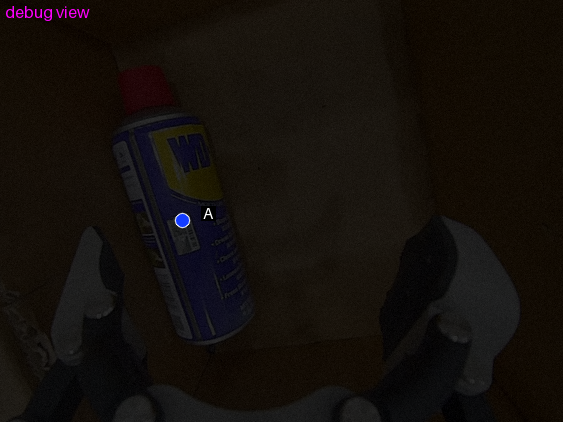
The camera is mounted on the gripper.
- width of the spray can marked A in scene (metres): 0.060
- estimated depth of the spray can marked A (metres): 0.192
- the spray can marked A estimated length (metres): 0.197
